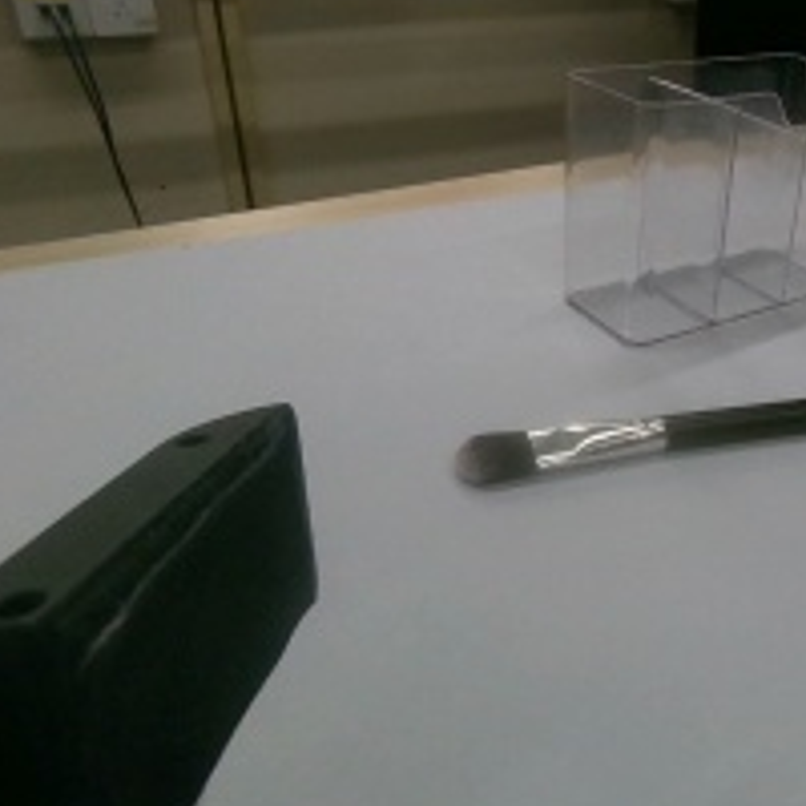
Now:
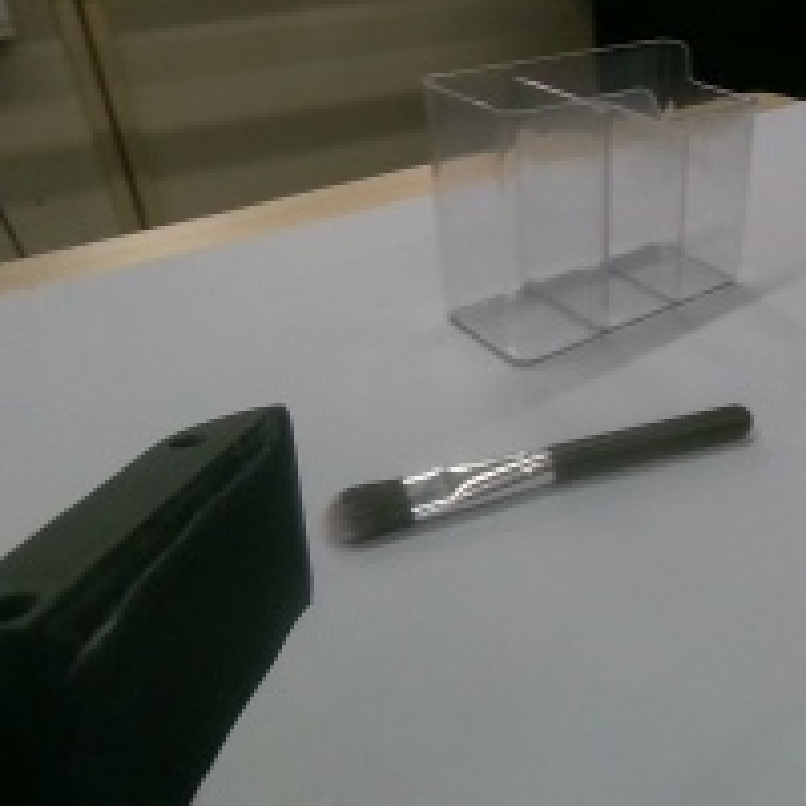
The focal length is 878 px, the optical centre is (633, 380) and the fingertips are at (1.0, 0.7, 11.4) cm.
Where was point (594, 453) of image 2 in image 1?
[704, 425]
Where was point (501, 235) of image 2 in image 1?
[624, 227]
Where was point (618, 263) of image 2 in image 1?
[728, 264]
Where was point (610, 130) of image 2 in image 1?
[736, 133]
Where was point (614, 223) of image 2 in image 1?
[730, 225]
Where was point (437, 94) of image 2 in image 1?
[579, 87]
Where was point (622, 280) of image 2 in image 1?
[730, 279]
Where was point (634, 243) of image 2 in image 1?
[745, 247]
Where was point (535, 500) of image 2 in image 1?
[646, 465]
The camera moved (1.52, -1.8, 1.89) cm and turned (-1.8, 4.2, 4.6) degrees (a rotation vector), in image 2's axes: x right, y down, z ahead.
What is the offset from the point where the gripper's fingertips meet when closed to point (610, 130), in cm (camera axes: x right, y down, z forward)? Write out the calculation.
Match in image 1: (736, 133)
Lens distortion: small
Without the rotation = (736, 133) rotated by (1.8, -4.2, -4.6) degrees = (651, 99)
Shift in x = 651 - 610 = 41 px
Pixels from centre = 651 - 633 = 18 px
Depth = (focal length * move right - pixels from centre * move ahead) / shift = (878 * 1.52 - 18 * 1.89) / 41 = (1334.56 - 34.02) / 41 = 1300.54 / 41 = 31.7 cm
Right of the camera = (x - centre x) * depth / focal length = (610 - 633) * 31.7 / 878 = -0.8 cm
Down from the camera = (y - centre y) * depth / focal length = (130 - 380) * 31.7 / 878 = -9.0 cm
From the fingertips = (right, down, depth) - fingertips = (-0.8, -9.0, 31.7) - (1.0, 0.7, 11.4) = (-1.8, -9.7, 20.3) cm
Would closing now pinch that exact spot? no
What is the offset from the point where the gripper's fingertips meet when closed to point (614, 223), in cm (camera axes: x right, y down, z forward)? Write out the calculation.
Match in image 1: (730, 225)
Lens distortion: small
Without the rotation = (730, 225) rotated by (1.8, -4.2, -4.6) degrees = (652, 193)
Shift in x = 652 - 614 = 38 px
Pixels from centre = 652 - 633 = 19 px
Depth = (focal length * move right - pixels from centre * move ahead) / shift = (878 * 1.52 - 19 * 1.89) / 38 = (1334.56 - 35.91) / 38 = 1298.65 / 38 = 34.2 cm
Right of the camera = (x - centre x) * depth / focal length = (614 - 633) * 34.2 / 878 = -0.7 cm
Down from the camera = (y - centre y) * depth / focal length = (223 - 380) * 34.2 / 878 = -6.1 cm
From the fingertips = (right, down, depth) - fingertips = (-0.7, -6.1, 34.2) - (1.0, 0.7, 11.4) = (-1.7, -6.8, 22.8) cm
Would closing now pinch that exact spot? no
